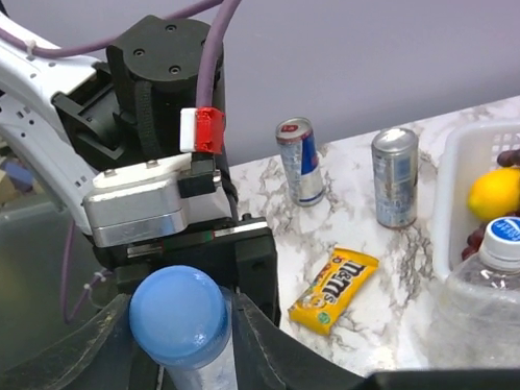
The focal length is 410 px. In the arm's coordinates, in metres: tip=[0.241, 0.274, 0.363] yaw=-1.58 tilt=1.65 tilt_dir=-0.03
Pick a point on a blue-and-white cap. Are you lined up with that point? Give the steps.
Blue-and-white cap: pixel (506, 232)
Going straight down, the gripper lands at: (183, 302)
Offset right in the picture: about 0.186 m
Offset up in the picture: about 0.114 m
Picture right, in the arm's axes = (cos(yaw), sin(yaw)) = (cos(-1.58), sin(-1.58)) = (-0.009, -1.000)
Picture up, in the arm's axes = (-sin(yaw), cos(yaw)) = (1.000, -0.009)
Move = offset right * picture right + offset up * picture up = 0.186 * (-0.009, -1.000) + 0.114 * (1.000, -0.009) = (0.112, -0.187) m
Target = tip + move = (0.241, 0.274) + (0.112, -0.187) = (0.353, 0.087) m
Distance to move = sqrt(0.112^2 + (-0.187)^2) = 0.218 m
Lined up (within 0.02 m)? 0.218 >= 0.02, so no
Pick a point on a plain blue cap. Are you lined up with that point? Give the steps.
Plain blue cap: pixel (178, 314)
Going straight down, the gripper lands at: (183, 302)
Offset right in the picture: about 0.003 m
Offset up in the picture: about -0.013 m
Picture right, in the arm's axes = (cos(yaw), sin(yaw)) = (cos(-1.58), sin(-1.58)) = (-0.009, -1.000)
Picture up, in the arm's axes = (-sin(yaw), cos(yaw)) = (1.000, -0.009)
Move = offset right * picture right + offset up * picture up = 0.003 * (-0.009, -1.000) + (-0.013) * (1.000, -0.009) = (-0.013, -0.003) m
Target = tip + move = (0.241, 0.274) + (-0.013, -0.003) = (0.228, 0.271) m
Distance to move = sqrt((-0.013)^2 + (-0.003)^2) = 0.013 m
Lined up (within 0.02 m)? 0.013 < 0.02, so yes
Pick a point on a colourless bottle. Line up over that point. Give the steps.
Colourless bottle: pixel (489, 298)
Going straight down, the gripper lands at: (183, 302)
Offset right in the picture: about 0.173 m
Offset up in the picture: about 0.094 m
Picture right, in the arm's axes = (cos(yaw), sin(yaw)) = (cos(-1.58), sin(-1.58)) = (-0.009, -1.000)
Picture up, in the arm's axes = (-sin(yaw), cos(yaw)) = (1.000, -0.009)
Move = offset right * picture right + offset up * picture up = 0.173 * (-0.009, -1.000) + 0.094 * (1.000, -0.009) = (0.092, -0.174) m
Target = tip + move = (0.241, 0.274) + (0.092, -0.174) = (0.333, 0.100) m
Distance to move = sqrt(0.092^2 + (-0.174)^2) = 0.197 m
Lined up before the move (within 0.02 m)? 0.197 >= 0.02, so no
